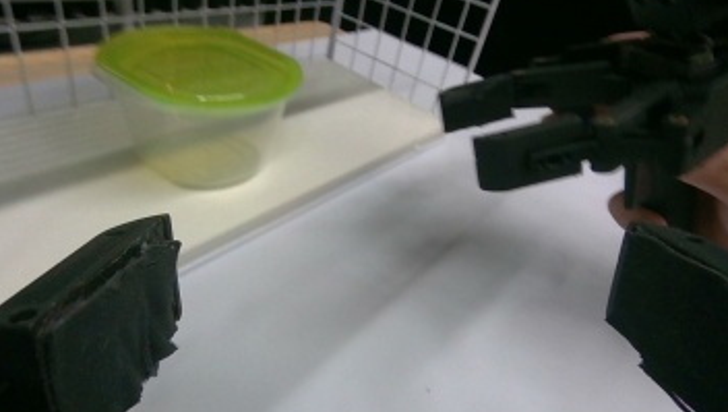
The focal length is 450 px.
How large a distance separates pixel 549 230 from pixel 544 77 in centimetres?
14.0

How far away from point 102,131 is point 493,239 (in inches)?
10.49

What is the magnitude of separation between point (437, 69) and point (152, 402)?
49.8cm

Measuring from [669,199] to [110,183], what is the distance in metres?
0.289

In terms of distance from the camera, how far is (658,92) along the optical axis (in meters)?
0.177

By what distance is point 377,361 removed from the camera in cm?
21.2

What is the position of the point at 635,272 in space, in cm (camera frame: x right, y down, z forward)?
(5.1, 1.2, 8.4)

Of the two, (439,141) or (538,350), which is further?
(439,141)

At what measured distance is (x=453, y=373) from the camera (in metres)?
0.217

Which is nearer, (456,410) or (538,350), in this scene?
(456,410)

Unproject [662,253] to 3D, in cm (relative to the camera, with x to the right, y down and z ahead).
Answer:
(5.2, 0.8, 7.9)

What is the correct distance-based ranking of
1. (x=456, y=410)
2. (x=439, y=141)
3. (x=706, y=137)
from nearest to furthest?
(x=706, y=137)
(x=456, y=410)
(x=439, y=141)

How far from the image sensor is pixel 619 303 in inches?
3.45

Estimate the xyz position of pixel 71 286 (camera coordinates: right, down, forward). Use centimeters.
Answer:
(-4.1, 1.1, 6.1)

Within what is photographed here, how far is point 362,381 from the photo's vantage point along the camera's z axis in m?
0.201

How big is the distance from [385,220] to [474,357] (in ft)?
0.356

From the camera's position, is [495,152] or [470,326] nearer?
[495,152]

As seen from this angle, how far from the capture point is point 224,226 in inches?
9.46

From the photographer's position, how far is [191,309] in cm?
21.1

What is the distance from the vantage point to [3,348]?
53 millimetres

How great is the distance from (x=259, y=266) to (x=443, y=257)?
4.54 inches

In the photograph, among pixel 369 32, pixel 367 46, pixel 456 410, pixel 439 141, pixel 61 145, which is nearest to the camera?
pixel 456 410

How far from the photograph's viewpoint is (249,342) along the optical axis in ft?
0.669
